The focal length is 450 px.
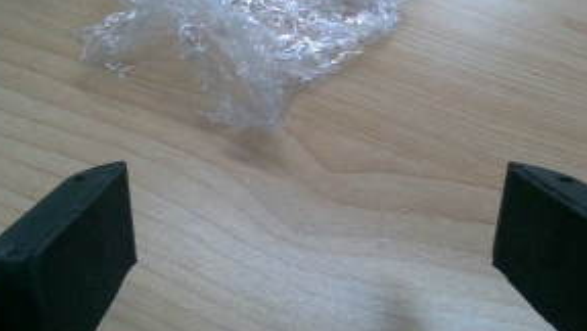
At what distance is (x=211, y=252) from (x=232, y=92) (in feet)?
0.164

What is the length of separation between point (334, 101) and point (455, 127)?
0.143 ft

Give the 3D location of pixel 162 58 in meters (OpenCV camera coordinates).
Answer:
(-0.051, -0.041, 0.169)

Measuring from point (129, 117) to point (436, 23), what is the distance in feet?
0.419

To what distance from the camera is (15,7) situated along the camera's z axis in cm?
18.0

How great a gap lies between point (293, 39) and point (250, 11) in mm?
22

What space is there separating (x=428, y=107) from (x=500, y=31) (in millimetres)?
53

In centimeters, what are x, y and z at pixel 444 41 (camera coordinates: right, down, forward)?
(6.0, -5.0, 18.0)

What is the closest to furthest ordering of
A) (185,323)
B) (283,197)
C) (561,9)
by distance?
(185,323), (283,197), (561,9)

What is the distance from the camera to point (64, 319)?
0.066 meters

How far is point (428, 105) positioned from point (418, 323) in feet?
0.255

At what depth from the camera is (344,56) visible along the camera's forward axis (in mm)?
169

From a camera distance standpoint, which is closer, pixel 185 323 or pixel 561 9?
pixel 185 323

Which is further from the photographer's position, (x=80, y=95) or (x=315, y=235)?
(x=80, y=95)

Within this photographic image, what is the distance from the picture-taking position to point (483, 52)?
178 mm

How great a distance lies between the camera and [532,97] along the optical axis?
0.168 meters

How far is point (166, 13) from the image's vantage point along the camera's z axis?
0.140m

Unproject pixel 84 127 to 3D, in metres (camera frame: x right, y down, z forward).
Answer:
(-0.073, -0.013, 0.152)

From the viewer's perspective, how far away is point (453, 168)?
151mm

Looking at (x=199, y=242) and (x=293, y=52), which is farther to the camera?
(x=293, y=52)

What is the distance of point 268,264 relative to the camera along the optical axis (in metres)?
0.132

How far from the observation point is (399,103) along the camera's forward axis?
16.4 cm

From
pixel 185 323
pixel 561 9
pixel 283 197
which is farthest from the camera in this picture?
pixel 561 9
